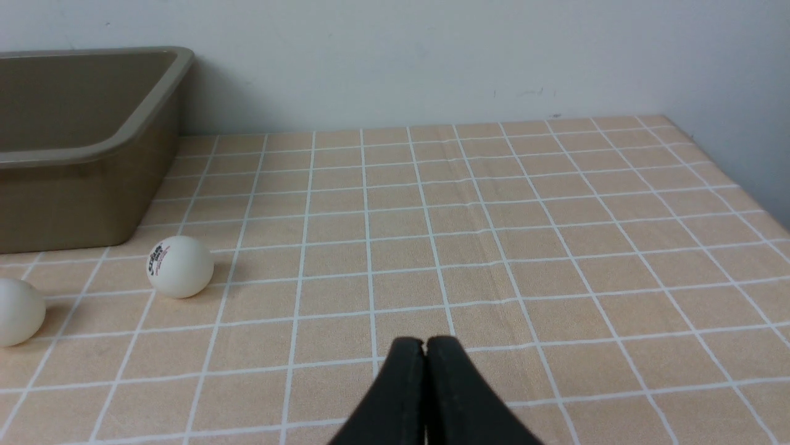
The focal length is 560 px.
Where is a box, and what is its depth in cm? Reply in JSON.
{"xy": [80, 191], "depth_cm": 37.3}
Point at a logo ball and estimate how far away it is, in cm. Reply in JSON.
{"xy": [180, 266], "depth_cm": 34.9}
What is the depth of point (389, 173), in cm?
50.3
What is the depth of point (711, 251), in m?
0.397
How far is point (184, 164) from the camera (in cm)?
52.7
